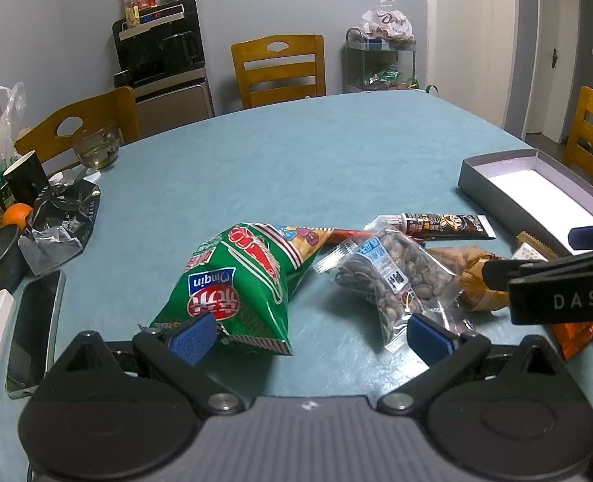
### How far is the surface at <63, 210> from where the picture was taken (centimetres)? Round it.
31cm

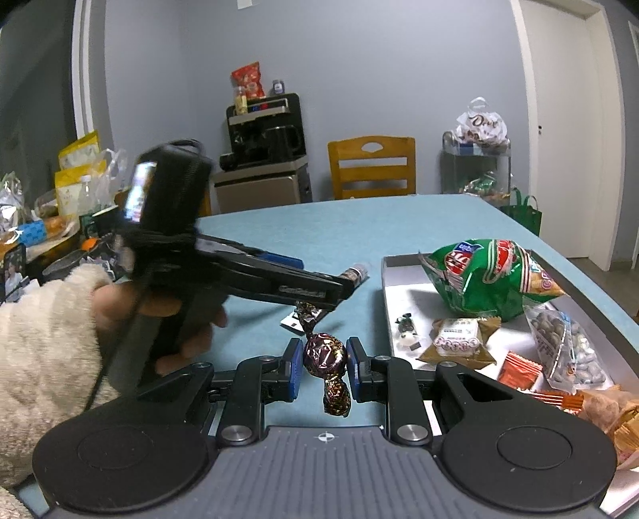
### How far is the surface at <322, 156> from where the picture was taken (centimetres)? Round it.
153cm

